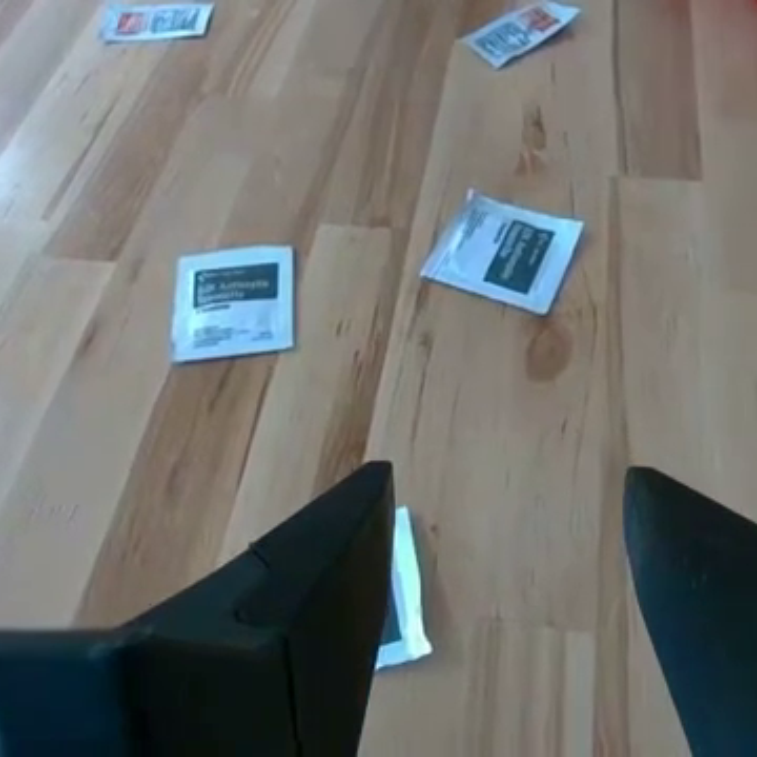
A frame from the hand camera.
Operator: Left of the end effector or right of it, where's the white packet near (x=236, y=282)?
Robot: left
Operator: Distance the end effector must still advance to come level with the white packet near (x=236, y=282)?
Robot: about 20.2 centimeters
